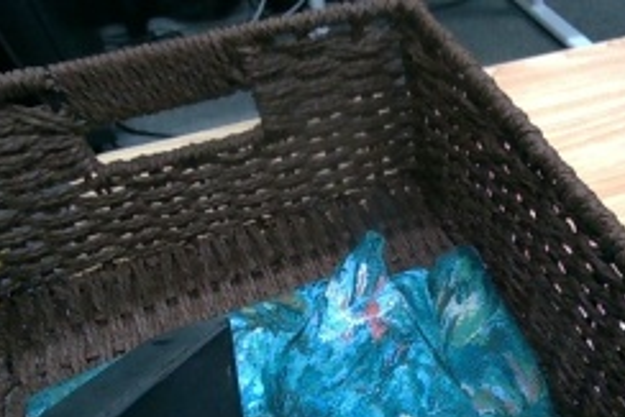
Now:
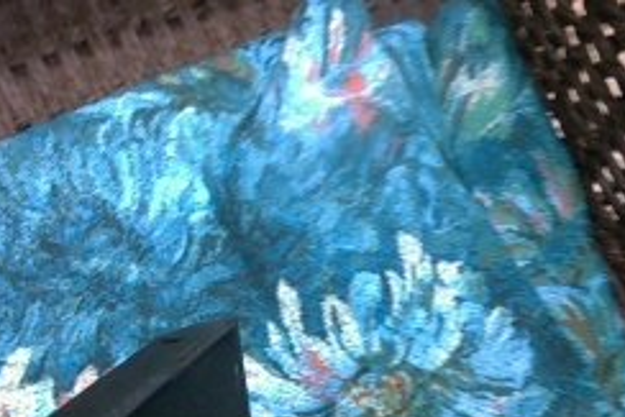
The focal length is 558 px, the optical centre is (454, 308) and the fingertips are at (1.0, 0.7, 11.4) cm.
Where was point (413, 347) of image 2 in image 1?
out of view
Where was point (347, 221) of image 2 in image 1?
[362, 405]
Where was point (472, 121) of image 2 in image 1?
[459, 333]
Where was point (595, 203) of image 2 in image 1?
[558, 392]
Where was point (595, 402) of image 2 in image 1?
out of view
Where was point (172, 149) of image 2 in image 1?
[243, 356]
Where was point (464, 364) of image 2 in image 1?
out of view
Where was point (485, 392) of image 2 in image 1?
out of view
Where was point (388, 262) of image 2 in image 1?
out of view
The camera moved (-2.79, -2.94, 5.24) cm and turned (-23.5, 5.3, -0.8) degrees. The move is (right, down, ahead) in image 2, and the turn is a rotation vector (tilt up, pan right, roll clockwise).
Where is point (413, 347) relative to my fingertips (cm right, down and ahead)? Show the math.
Match in image 1: out of view, so can't triangulate
Depth by eye ~ 17.7 cm
Right of the camera = (x - centre x) * depth / focal length = (413 - 454) * 17.7 / 558 = -1.3 cm
Down from the camera = (y - centre y) * depth / focal length = (347 - 308) * 17.7 / 558 = 1.2 cm
Offset = (right, down, depth) - fingertips = (-1.3, 1.2, 17.7) - (1.0, 0.7, 11.4) = (-2.3, 0.5, 6.3) cm
Between the fingers? no
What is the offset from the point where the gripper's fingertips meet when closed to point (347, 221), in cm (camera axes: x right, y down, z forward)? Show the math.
Match in image 1: (362, 405)
Lens distortion: small
Corrected for the turn = (362, 405) rotated by (23.5, -5.3, 0.8) degrees = (306, 170)
Shift in y = 170 - 221 = -51 px
Pixels from centre = 170 - 308 = -138 px
Depth = (focal length * move down - pixels from centre * move ahead) / shift = (558 * (-2.94) - (-138) * 5.24) / (-51) = (-1640.52 - (-723.12)) / (-51) = -917.4 / (-51) = 18.0 cm
Right of the camera = (x - centre x) * depth / focal length = (347 - 454) * 18.0 / 558 = -3.5 cm
Down from the camera = (y - centre y) * depth / focal length = (221 - 308) * 18.0 / 558 = -2.8 cm
Offset = (right, down, depth) - fingertips = (-3.5, -2.8, 18.0) - (1.0, 0.7, 11.4) = (-4.5, -3.5, 6.6) cm
Between the fingers? no
